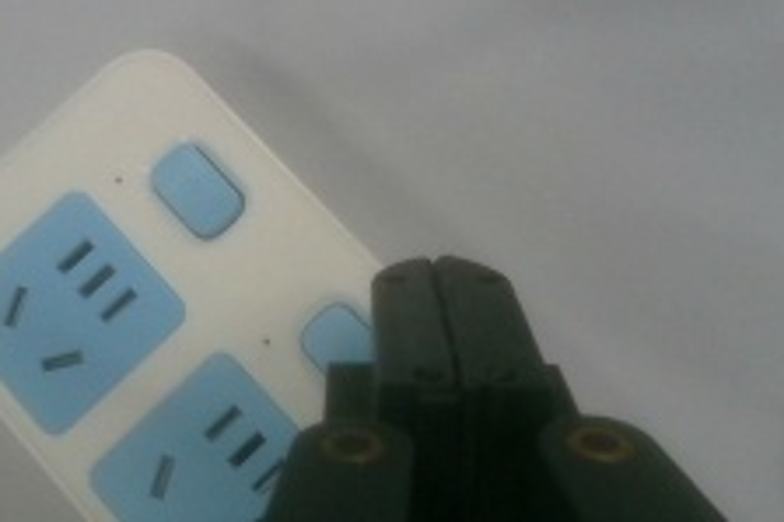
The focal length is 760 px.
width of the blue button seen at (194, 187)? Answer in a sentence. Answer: The real width of the blue button seen at (194, 187) is roughly 1.2 centimetres.
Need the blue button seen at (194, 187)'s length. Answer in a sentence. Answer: At full length, the blue button seen at (194, 187) measures close to 1.8 centimetres.
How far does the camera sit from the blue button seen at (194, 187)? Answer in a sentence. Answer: The distance between the lens and the blue button seen at (194, 187) is 14.3 centimetres.
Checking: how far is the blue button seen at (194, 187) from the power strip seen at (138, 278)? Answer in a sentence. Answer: As the crow flies, the blue button seen at (194, 187) to the power strip seen at (138, 278) is 2.0 centimetres.
